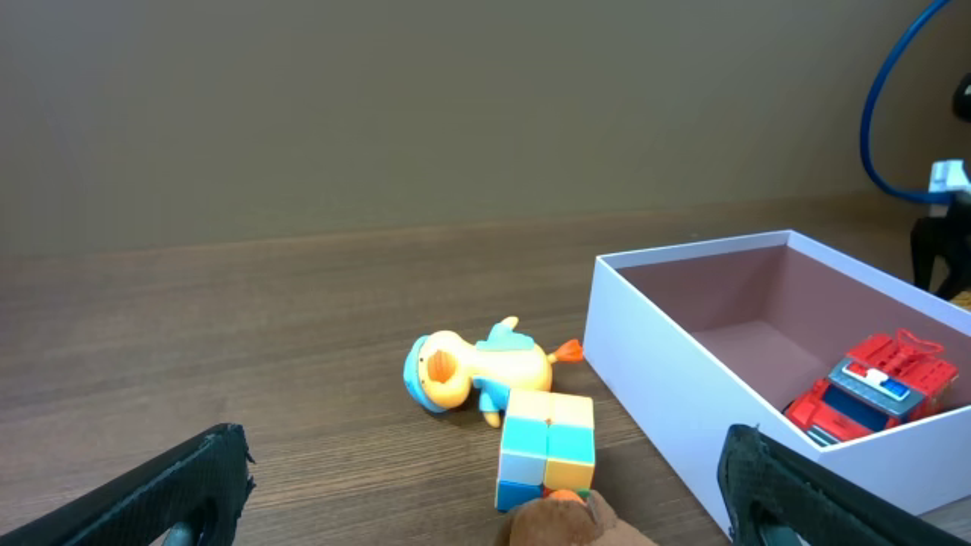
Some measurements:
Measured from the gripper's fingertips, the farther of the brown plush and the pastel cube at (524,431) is the pastel cube.
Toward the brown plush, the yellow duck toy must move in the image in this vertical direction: down.
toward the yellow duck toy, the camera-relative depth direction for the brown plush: farther
